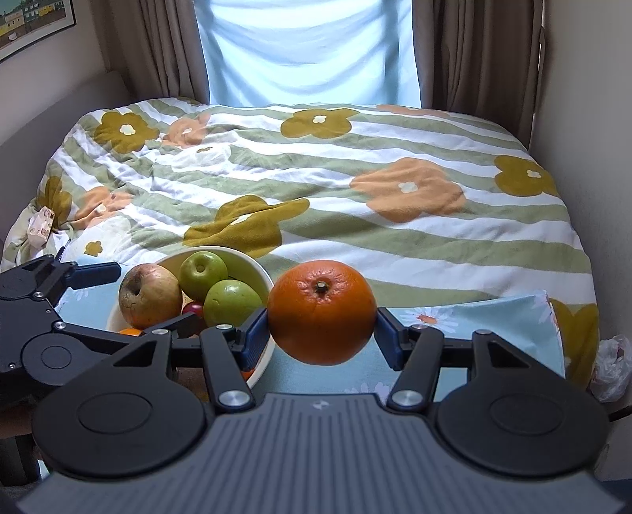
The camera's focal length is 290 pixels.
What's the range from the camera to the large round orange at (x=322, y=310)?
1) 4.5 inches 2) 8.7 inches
1) 4.5 inches
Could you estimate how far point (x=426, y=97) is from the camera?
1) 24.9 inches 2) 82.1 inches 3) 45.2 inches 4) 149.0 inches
3) 45.2 inches
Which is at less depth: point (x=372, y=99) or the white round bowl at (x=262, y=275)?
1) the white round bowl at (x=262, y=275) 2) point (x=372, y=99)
1) the white round bowl at (x=262, y=275)
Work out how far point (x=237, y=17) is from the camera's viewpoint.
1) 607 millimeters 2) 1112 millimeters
2) 1112 millimeters
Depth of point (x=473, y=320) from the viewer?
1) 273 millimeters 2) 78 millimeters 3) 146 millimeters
1) 273 millimeters
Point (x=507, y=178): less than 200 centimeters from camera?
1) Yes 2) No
1) Yes
